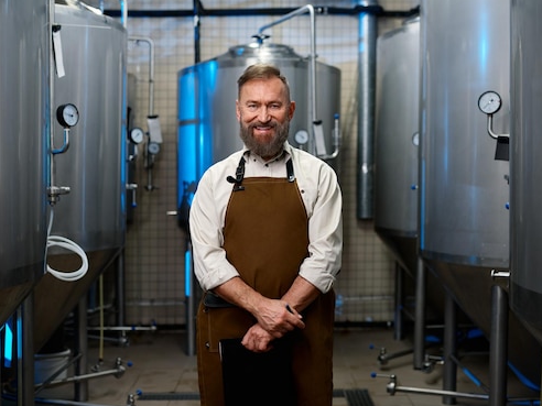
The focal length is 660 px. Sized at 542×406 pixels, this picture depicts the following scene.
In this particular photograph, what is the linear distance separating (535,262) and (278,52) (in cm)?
284

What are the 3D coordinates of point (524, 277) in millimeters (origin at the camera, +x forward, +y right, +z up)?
(1540, 602, -178)

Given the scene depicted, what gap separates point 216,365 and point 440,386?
2.06 metres

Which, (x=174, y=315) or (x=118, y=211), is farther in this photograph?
(x=174, y=315)

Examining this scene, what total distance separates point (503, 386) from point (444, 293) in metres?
1.34

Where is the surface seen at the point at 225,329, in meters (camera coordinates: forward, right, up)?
(1.96, -0.14, -0.38)

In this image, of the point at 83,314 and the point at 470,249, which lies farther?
the point at 83,314

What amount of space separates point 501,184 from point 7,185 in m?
1.68

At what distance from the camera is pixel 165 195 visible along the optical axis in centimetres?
506

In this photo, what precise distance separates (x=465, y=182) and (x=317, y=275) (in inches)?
37.0

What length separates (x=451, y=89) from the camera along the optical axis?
261 centimetres

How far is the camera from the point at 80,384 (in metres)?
3.44

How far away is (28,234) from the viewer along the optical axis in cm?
181

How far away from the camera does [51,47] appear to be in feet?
7.90

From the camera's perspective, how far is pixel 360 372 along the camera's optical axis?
392 cm

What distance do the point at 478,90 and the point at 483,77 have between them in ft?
0.17

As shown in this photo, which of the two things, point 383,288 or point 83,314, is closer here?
point 83,314

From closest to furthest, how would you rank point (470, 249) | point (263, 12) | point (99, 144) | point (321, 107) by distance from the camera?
point (470, 249)
point (99, 144)
point (321, 107)
point (263, 12)

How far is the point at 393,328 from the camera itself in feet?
16.4

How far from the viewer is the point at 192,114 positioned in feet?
14.0

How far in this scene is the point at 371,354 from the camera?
4331 millimetres

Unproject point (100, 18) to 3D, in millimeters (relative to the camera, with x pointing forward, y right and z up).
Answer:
(3041, -780, 848)

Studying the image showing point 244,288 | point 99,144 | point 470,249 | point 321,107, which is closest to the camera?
point 244,288
